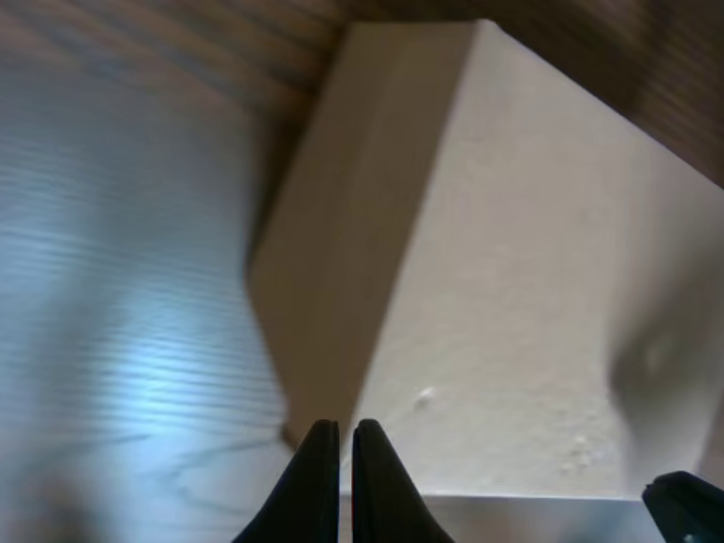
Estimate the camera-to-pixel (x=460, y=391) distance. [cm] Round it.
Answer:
15 cm
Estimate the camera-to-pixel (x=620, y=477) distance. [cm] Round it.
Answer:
21 cm
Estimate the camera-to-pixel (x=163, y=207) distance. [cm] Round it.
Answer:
22 cm
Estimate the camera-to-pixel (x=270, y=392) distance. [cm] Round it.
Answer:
29 cm
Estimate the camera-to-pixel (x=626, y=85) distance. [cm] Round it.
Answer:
29 cm
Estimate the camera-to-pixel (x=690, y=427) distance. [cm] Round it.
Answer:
23 cm
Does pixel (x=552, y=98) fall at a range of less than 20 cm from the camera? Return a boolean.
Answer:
true
